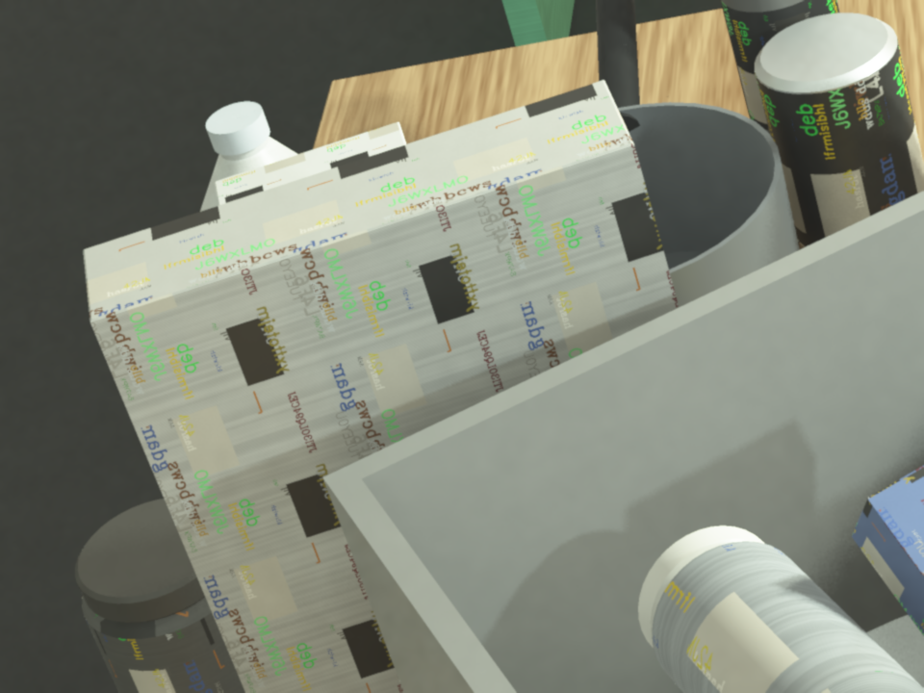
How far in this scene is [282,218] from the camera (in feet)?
3.614

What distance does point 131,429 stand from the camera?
3176 millimetres

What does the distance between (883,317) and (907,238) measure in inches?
1.34

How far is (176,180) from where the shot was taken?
361.9cm

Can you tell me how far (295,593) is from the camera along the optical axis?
3.811 ft

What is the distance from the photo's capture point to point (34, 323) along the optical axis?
3.423 meters

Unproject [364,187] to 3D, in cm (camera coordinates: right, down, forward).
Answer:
(-3.8, -6.2, 110.5)

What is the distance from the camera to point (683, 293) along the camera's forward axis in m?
1.350

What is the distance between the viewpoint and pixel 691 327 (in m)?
1.083

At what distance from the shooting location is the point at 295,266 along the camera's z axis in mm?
1081

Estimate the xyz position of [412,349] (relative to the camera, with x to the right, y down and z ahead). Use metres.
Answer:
(-0.019, 0.001, 1.109)

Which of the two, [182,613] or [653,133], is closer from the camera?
[182,613]

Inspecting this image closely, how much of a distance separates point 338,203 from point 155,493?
199.4 cm

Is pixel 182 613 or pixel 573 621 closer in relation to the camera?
pixel 573 621

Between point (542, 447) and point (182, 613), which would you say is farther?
point (182, 613)

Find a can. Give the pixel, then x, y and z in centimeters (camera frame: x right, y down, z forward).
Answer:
(839, 120), at (19.1, -11.4, 142.8)

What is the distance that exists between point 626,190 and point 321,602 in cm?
22.0

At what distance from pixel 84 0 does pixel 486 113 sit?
251.9 centimetres
